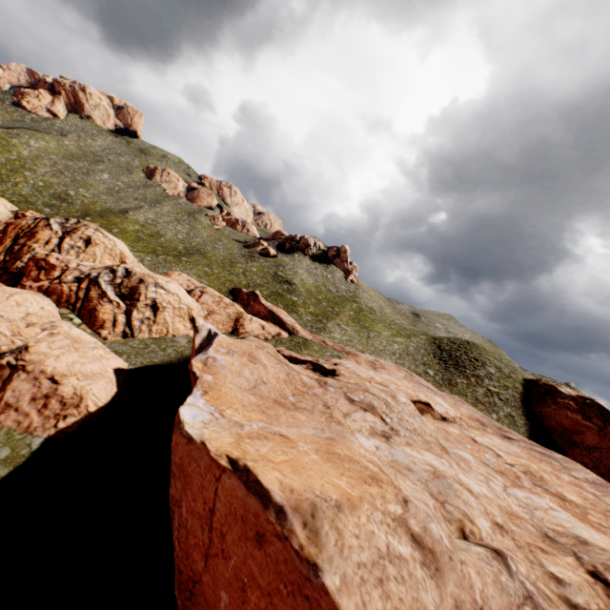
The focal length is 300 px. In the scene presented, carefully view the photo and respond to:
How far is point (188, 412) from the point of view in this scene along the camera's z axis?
14.3m

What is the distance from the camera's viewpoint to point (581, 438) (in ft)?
126

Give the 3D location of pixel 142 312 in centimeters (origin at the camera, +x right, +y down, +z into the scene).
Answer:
(-1778, 78, 3338)

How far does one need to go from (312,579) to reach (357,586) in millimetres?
1235

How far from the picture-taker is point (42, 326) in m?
24.9

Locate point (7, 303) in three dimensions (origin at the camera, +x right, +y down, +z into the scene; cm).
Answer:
(-2649, -13, 2712)

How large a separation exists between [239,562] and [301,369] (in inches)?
655

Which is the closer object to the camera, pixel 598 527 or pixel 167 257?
pixel 598 527

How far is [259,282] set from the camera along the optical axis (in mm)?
61938

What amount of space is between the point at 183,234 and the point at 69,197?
77.9ft

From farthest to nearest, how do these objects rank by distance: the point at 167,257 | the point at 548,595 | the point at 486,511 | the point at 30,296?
the point at 167,257 → the point at 30,296 → the point at 486,511 → the point at 548,595

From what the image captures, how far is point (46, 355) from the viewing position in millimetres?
22234

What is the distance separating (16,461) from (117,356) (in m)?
11.5

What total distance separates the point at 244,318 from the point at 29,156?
2829 inches

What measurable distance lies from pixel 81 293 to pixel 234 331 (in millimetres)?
17239

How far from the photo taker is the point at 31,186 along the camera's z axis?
64562 millimetres

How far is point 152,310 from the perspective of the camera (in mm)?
34406

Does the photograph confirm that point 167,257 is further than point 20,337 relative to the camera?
Yes

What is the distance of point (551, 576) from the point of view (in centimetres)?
1342

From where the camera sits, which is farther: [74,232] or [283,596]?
[74,232]

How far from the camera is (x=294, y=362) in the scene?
109 ft

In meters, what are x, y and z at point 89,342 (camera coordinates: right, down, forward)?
(-18.72, 3.27, 26.45)

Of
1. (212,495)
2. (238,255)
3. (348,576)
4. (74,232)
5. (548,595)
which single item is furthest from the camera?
(238,255)
